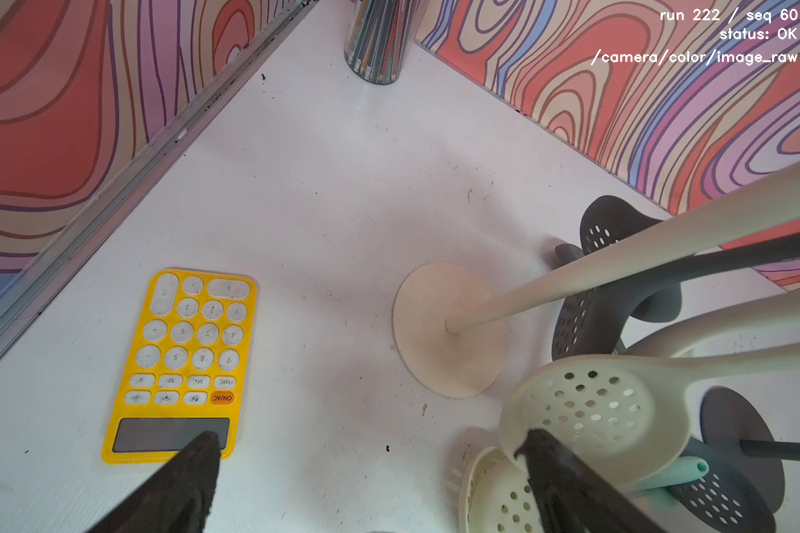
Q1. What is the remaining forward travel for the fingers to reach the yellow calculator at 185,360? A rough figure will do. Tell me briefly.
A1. Looks like 13 cm.

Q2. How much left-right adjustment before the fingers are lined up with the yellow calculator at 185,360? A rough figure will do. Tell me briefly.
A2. 15 cm to the left.

